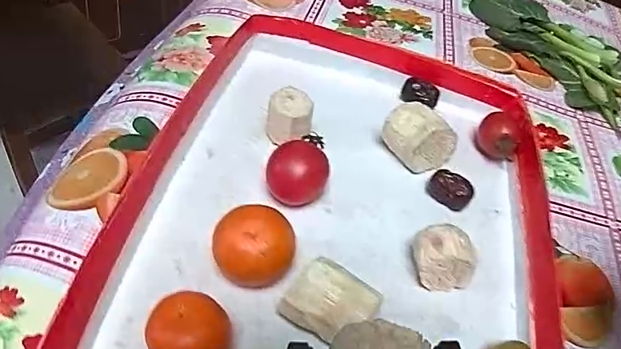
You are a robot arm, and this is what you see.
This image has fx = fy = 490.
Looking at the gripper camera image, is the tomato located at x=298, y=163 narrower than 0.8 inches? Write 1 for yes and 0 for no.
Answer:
0
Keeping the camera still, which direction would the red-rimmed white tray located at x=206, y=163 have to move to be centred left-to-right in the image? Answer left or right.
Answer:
Right.
